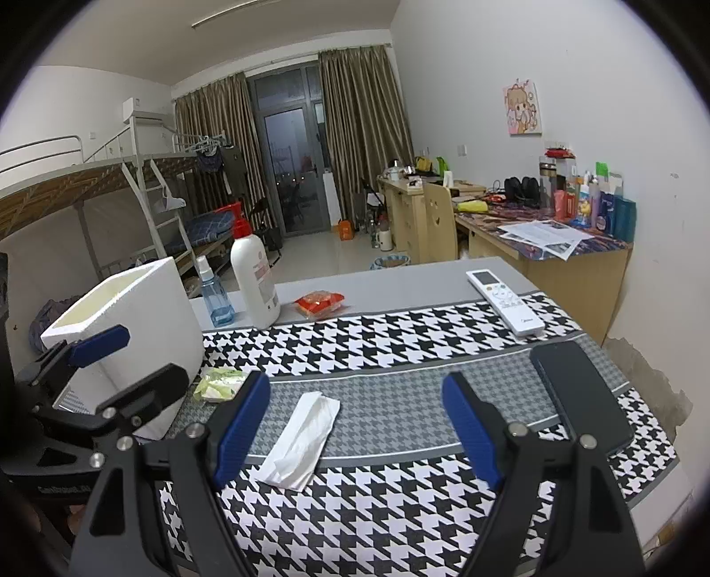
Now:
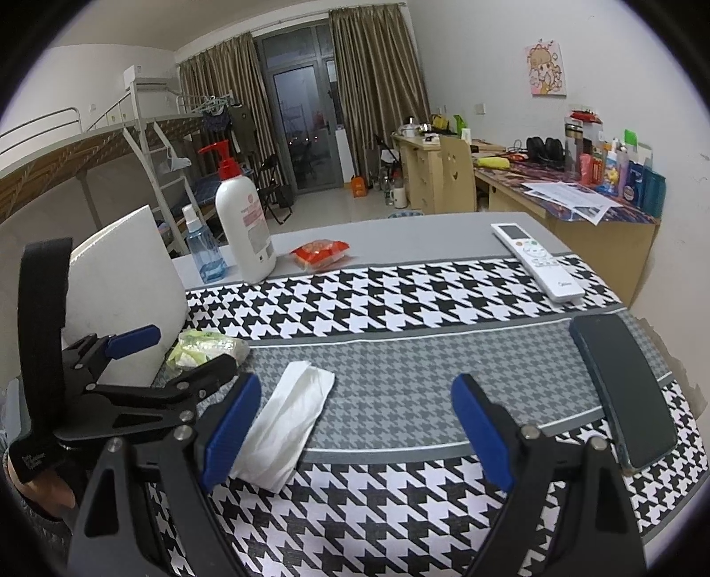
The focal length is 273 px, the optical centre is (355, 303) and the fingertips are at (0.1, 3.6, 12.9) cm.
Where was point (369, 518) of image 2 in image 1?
[374, 504]
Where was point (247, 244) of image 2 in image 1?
[258, 295]
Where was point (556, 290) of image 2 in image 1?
[519, 326]
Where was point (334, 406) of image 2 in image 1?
[341, 425]
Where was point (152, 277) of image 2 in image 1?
[177, 321]
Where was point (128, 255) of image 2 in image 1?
[157, 300]
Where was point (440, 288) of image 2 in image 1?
[421, 331]
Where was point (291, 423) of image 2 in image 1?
[309, 438]
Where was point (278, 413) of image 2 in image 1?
[299, 430]
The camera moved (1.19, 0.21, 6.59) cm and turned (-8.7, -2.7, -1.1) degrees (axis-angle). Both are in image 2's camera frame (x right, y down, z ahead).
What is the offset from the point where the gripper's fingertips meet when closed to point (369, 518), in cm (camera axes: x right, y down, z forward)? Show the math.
Same point in image 1: (374, 504)
Lens distortion: large, but it mostly cancels out here
With the camera's turn undone = (374, 504) rotated by (8.7, 2.7, 1.1) degrees = (382, 447)
Shift in y = 447 - 518 = -71 px
Pixels from centre = 447 - 303 = 144 px
Depth = (focal length * move down - pixels from centre * move ahead) / shift = (273 * 0.21 - 144 * 6.59) / (-71) = (57.33 - 948.96) / (-71) = -891.63 / (-71) = 12.6 cm
Right of the camera ≈ 0.8 cm
Down from the camera ≈ 13.0 cm
From the fingertips = (right, down, depth) - fingertips = (0.8, 13.0, 12.6) - (0.1, 3.6, 12.9) = (0.7, 9.4, -0.3) cm
Would the fingertips close on that exact spot? no
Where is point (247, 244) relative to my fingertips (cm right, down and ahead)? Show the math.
Same point in image 1: (258, 295)
Lens distortion: too large to triangulate
Depth by eye ≈ 32.8 cm
Right of the camera ≈ -14.0 cm
Down from the camera ≈ -7.5 cm
From the fingertips = (right, down, depth) - fingertips = (-14.0, -7.5, 32.8) - (0.1, 3.6, 12.9) = (-14.1, -11.1, 19.9) cm
Would the fingertips close on that exact spot? no
